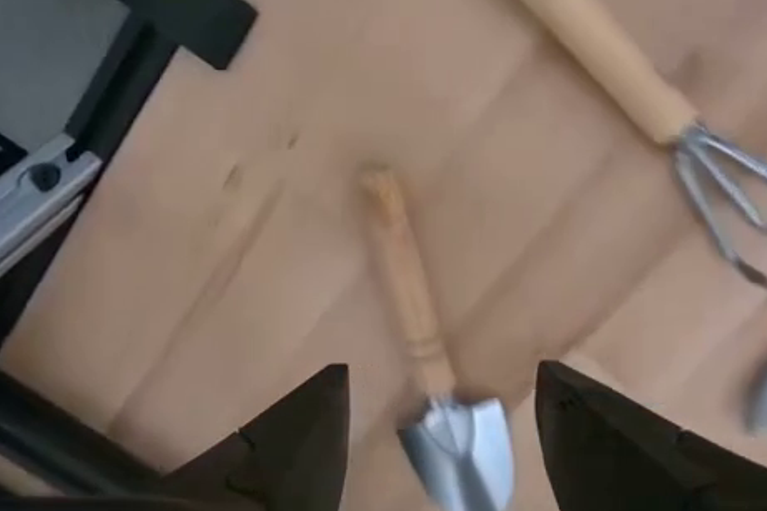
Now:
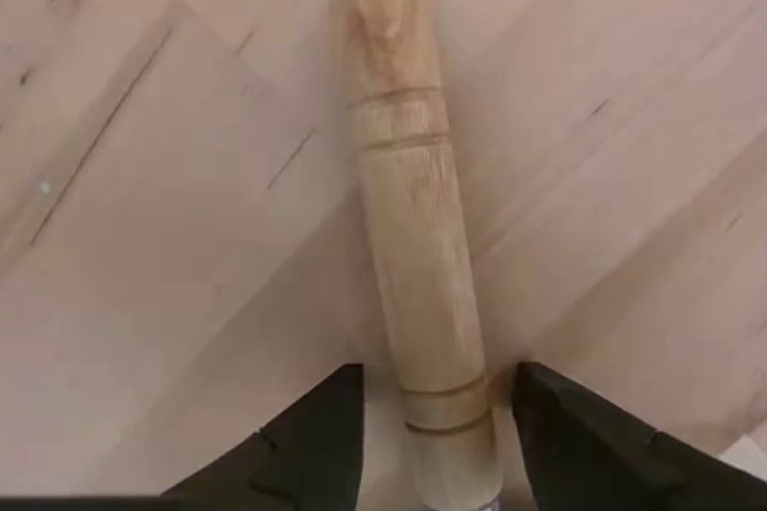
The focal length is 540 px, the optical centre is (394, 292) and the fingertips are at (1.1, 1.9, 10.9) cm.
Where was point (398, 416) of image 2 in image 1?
[405, 352]
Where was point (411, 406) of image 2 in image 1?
[409, 345]
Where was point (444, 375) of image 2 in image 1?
[422, 330]
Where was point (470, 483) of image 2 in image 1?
[439, 380]
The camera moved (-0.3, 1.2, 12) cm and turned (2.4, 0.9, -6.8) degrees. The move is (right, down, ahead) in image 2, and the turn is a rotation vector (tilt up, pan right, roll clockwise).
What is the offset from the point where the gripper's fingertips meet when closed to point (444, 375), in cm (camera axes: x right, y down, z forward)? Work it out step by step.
Match in image 1: (422, 330)
Lens distortion: small
Without the rotation = (422, 330) rotated by (-2.4, -0.9, 6.8) degrees = (408, 355)
Parallax in x = 408 − 444 = -36 px
Pixels from centre = 408 − 394 = 14 px
Depth = (focal length × move right − pixels from centre × move ahead) / parallax = (540 × (-0.3) − 14 × 12) / (-36) = (-162 − 168) / (-36) = -330 / (-36) = 9.2 cm
Right of the camera = (x − centre x) × depth / focal length = (444 − 394) × 9.2 / 540 = 0.9 cm
Down from the camera = (y − centre y) × depth / focal length = (375 − 292) × 9.2 / 540 = 1.4 cm
From the fingertips = (right, down, depth) − fingertips = (0.9, 1.4, 9.2) − (1.1, 1.9, 10.9) = (-0.2, -0.5, -1.7) cm
Between the fingers? maybe
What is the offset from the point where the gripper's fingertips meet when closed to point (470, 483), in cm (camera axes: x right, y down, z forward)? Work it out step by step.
Match in image 1: (439, 380)
Lens distortion: small
Without the rotation = (439, 380) rotated by (-2.4, -0.9, 6.8) degrees = (419, 407)
Parallax in y = 407 − 483 = -76 px
Pixels from centre = 407 − 292 = 115 px
Depth = (focal length × move down − pixels from centre × move ahead) / parallax = (540 × 1.2 − 115 × 12) / (-76) = (648 − 1380) / (-76) = -732 / (-76) = 9.6 cm
Right of the camera = (x − centre x) × depth / focal length = (470 − 394) × 9.6 / 540 = 1.4 cm
Down from the camera = (y − centre y) × depth / focal length = (483 − 292) × 9.6 / 540 = 3.4 cm
From the fingertips = (right, down, depth) − fingertips = (1.4, 3.4, 9.6) − (1.1, 1.9, 10.9) = (0.3, 1.5, -1.3) cm
Between the fingers? maybe
